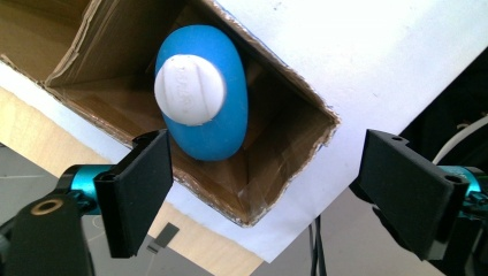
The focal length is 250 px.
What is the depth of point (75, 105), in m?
0.146
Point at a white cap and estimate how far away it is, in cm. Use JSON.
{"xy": [190, 89], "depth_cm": 10.8}
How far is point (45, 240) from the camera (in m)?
0.052
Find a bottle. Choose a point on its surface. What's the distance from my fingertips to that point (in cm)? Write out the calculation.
Where the fingertips would meet: at (265, 154), depth ~ 11.4 cm
Bottle: at (222, 123), depth ~ 14.0 cm
Ahead = object depth - fingertip depth = 14.0 - 11.4 = 2.6 cm
Right of the fingertips ~ -2.2 cm
Down from the fingertips ~ -1.6 cm
Total distance = sqrt(ahead**2 + right**2 + down**2) = sqrt(2.6**2 + (-2.2)**2 + (-1.6)**2) = 3.8 cm
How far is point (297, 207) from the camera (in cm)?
35.2
